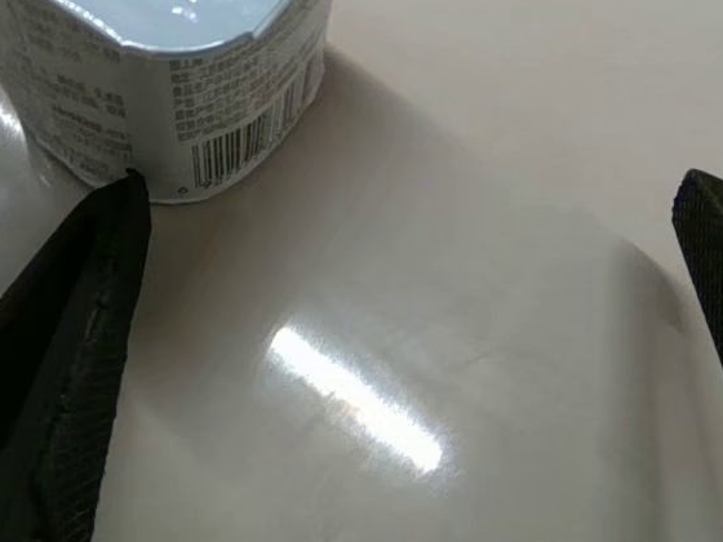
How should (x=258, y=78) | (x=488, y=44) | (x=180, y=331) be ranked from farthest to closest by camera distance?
(x=488, y=44) > (x=180, y=331) > (x=258, y=78)

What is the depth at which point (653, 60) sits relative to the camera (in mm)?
170

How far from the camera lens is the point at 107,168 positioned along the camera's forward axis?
0.131 m

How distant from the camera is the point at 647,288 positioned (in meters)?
0.149

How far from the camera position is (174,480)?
0.128 metres

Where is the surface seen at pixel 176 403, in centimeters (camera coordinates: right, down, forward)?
(-2.9, 2.1, 13.2)

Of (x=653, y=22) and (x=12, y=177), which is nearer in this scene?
(x=12, y=177)

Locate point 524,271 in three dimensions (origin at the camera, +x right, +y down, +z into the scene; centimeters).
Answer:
(2.8, 0.0, 14.8)

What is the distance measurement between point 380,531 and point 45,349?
0.059m

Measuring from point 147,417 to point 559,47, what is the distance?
10.6 centimetres

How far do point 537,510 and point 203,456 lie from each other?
52 millimetres

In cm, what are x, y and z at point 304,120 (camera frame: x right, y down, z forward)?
(-1.1, -2.8, 15.4)

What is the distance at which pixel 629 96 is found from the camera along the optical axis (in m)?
0.165

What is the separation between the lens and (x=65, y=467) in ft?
0.277

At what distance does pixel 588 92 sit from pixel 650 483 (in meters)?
0.075

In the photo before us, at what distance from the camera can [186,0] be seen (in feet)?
0.294

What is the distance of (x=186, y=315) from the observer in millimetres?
138

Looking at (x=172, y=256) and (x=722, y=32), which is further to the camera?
(x=722, y=32)

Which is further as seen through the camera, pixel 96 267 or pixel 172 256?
pixel 172 256

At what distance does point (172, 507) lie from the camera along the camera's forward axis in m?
0.126

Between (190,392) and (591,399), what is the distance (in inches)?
2.58

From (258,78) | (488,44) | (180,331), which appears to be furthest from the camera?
(488,44)

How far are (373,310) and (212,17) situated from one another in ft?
0.214
